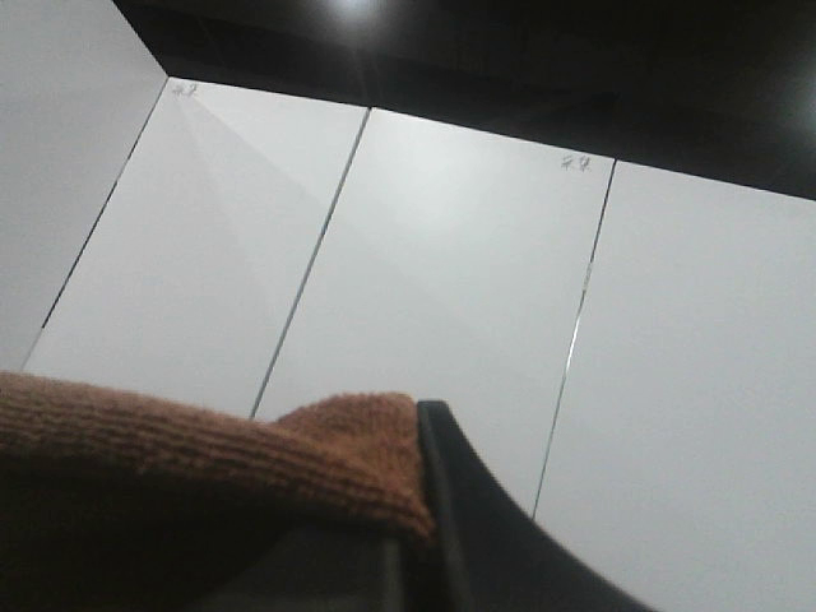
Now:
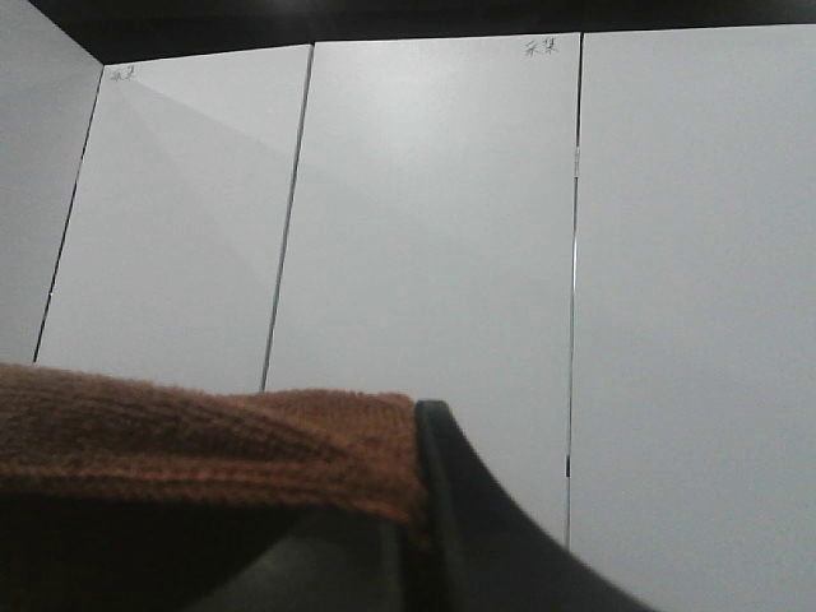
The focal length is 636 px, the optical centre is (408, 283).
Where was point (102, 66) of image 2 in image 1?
[167, 78]
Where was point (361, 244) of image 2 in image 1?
[374, 304]
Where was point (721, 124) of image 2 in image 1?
[723, 274]
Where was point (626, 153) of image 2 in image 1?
[634, 279]
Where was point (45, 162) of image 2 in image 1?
[93, 158]
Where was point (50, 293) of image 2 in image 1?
[67, 281]
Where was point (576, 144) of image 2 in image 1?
[591, 259]
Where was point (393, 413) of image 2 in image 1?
on the gripper
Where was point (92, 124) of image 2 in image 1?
[144, 130]
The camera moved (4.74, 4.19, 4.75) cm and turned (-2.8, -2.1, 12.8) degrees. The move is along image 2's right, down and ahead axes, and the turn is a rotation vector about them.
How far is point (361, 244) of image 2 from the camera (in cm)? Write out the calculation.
Same point in image 1: (374, 304)
Lens distortion: small
Without the rotation = (374, 304) rotated by (2.8, 2.1, -12.8) degrees = (399, 278)
Disparity in x = 399 - 361 = 38 px
Pixels from centre = 399 - 408 = -9 px
Depth = (focal length · move right - pixels from centre · move ahead) / disparity = (636 · 4.74 - (-9) · 4.75) / 38 = (3014.64 - (-42.75)) / 38 = 3057.39 / 38 = 80.5 cm
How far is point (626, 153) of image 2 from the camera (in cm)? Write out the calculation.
Same point in image 1: (634, 279)
Lens distortion: small
Without the rotation = (634, 279) rotated by (2.8, 2.1, -12.8) degrees = (651, 194)
Disparity in y = 194 - 153 = 41 px
Pixels from centre = 194 - 283 = -89 px
Depth = (focal length · move down - pixels from centre · move ahead) / disparity = (636 · 4.19 - (-89) · 4.75) / 41 = (2664.84 - (-422.75)) / 41 = 3087.59 / 41 = 75.3 cm
